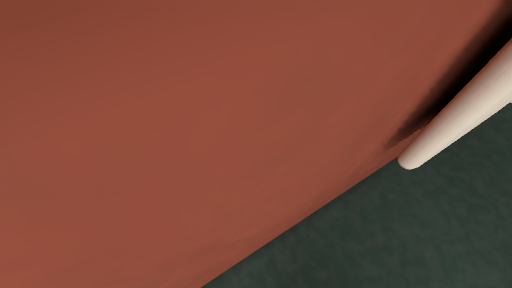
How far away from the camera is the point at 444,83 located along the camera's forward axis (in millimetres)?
519

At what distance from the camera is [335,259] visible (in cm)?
85.3

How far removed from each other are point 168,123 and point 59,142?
0.066 meters

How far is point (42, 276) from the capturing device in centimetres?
23.0

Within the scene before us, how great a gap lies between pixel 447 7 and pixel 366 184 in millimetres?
866

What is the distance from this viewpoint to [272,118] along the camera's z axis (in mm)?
240

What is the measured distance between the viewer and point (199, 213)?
0.324 m

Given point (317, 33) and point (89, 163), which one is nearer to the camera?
point (89, 163)

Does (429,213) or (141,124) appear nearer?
(141,124)

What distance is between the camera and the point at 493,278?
78.4 cm

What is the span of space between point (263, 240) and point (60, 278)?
63.9 cm

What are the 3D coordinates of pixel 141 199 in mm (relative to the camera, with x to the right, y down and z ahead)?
(-117, 57, 223)

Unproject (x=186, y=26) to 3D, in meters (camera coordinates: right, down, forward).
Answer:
(-0.040, -0.067, 0.124)

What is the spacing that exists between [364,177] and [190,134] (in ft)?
3.247

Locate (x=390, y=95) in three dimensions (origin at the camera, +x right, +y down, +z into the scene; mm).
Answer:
(238, -86, 384)

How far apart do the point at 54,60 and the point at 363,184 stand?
1.103m

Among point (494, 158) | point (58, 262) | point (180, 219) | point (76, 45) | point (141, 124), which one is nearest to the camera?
point (76, 45)

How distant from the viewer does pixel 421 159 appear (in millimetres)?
587

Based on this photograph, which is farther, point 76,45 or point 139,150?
point 139,150

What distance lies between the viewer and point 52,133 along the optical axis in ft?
0.423

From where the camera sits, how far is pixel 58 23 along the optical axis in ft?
0.315

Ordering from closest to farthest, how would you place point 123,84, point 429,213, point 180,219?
1. point 123,84
2. point 180,219
3. point 429,213

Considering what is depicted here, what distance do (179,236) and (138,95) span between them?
280 millimetres
